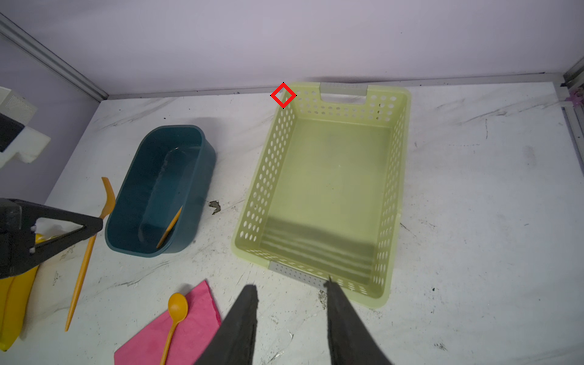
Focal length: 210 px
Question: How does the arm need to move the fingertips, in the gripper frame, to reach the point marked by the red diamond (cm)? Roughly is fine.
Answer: left by 0, up by 4, forward by 33

